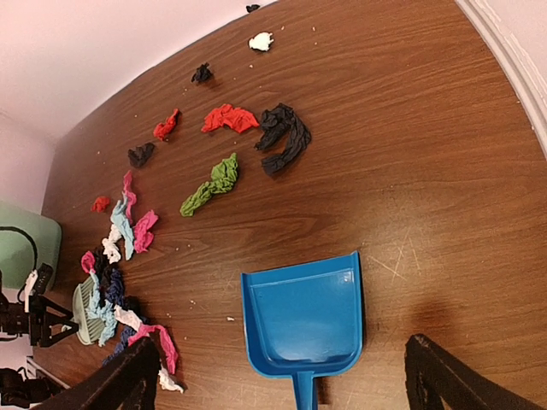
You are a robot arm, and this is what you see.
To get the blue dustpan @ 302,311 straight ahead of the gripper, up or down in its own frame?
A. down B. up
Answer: A. down
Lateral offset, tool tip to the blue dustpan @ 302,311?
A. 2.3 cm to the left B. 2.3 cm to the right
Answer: B. 2.3 cm to the right
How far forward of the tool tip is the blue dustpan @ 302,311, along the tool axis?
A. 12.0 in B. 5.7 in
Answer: B. 5.7 in
